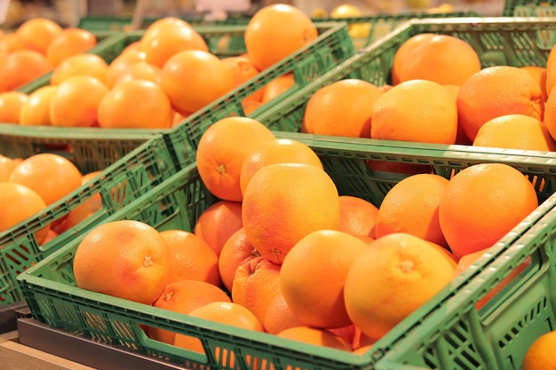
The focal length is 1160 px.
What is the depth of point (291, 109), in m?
1.524
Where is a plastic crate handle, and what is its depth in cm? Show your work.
Location: (173, 349)
Opposite edges: (138, 338), (215, 361)
Span in the image = sqrt((215 - 138)^2 + (361 - 338)^2) = 80 px
Physical span ≈ 7.9 cm
Distance = focal length * physical span / span in the image = 1160 * 7.9 / 80 = 114.5 cm
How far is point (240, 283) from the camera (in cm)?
123.1
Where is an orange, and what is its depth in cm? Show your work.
Location: (393, 281)
Opposite edges: (350, 318), (433, 247)
Span in the image = sqrt((433 - 350)^2 + (318 - 247)^2) = 109 px
Physical span ≈ 9.8 cm
Distance = focal length * physical span / span in the image = 1160 * 9.8 / 109 = 104.3 cm
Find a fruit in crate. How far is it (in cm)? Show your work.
Location: (277, 35)
Opposite edges: (247, 51), (308, 17)
Span in the image = sqrt((308 - 247)^2 + (51 - 17)^2) = 70 px
Physical span ≈ 10.4 cm
Distance = focal length * physical span / span in the image = 1160 * 10.4 / 70 = 172.3 cm
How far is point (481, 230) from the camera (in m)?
1.140
